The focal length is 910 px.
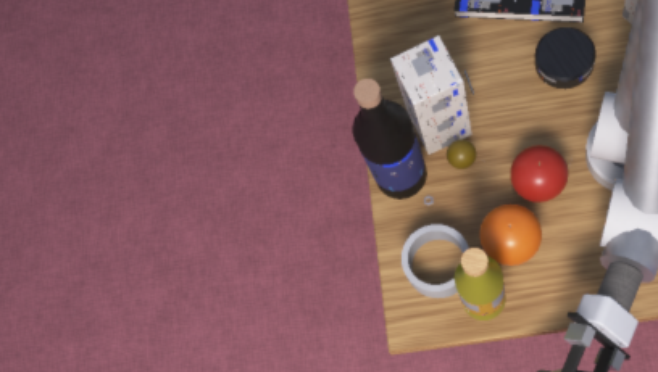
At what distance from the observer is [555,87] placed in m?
1.314

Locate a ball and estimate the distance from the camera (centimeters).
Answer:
(462, 153), 127.3 centimeters

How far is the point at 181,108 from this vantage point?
2.140 m

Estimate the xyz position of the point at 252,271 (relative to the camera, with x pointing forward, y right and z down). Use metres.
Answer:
(1.979, -0.167, 0.186)

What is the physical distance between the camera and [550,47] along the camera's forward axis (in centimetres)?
130.2

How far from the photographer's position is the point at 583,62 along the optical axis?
1.285 meters

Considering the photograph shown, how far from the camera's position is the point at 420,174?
1.268 m

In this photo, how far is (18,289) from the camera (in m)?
2.083

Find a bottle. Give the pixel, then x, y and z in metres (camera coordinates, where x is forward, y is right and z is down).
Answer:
[387,142], at (1.126, 0.073, -0.054)

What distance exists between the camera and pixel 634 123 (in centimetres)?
104.6

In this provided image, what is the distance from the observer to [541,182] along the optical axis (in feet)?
3.972
